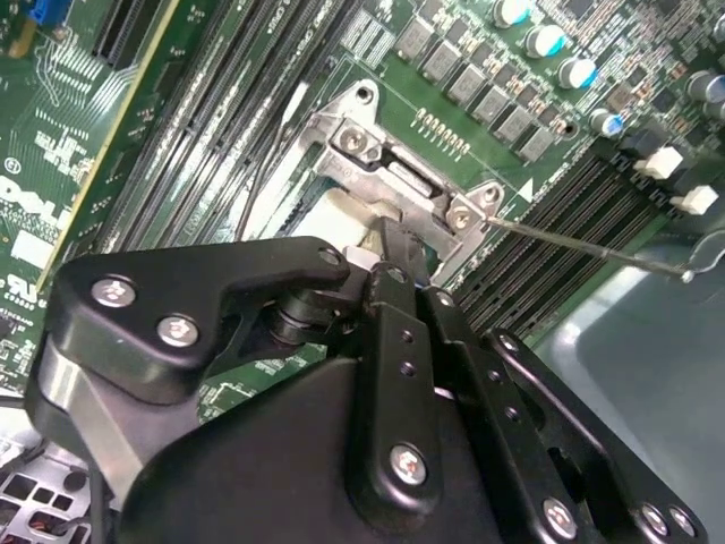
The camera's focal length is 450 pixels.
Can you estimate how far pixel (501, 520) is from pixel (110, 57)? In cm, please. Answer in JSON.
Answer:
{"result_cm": 15.0}
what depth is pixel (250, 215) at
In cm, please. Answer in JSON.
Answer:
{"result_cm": 16.1}
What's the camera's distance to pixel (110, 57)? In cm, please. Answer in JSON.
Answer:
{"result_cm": 12.8}
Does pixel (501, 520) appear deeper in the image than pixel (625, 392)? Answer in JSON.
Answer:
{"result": false}
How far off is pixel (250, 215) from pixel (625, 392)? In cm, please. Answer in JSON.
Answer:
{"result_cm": 14.5}
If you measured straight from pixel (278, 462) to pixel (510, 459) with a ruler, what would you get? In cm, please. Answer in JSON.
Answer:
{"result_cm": 3.8}
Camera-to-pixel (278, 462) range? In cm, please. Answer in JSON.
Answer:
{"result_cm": 6.1}
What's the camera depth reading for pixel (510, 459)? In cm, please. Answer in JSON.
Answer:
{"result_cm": 7.2}
